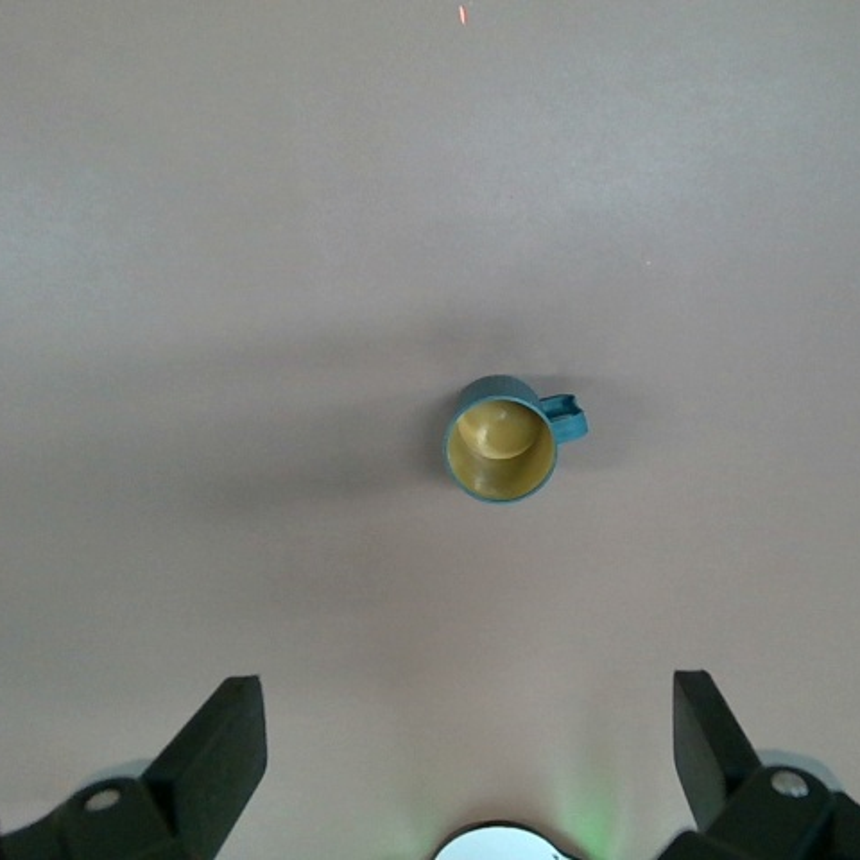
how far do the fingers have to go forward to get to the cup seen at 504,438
The cup seen at 504,438 is 419 mm ahead.
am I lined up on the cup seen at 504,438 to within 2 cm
Yes.
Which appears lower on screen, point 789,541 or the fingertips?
In the photo, the fingertips appear lower than point 789,541.
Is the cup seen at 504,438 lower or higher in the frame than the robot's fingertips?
In the frame, the cup seen at 504,438 appears higher than the robot's fingertips.
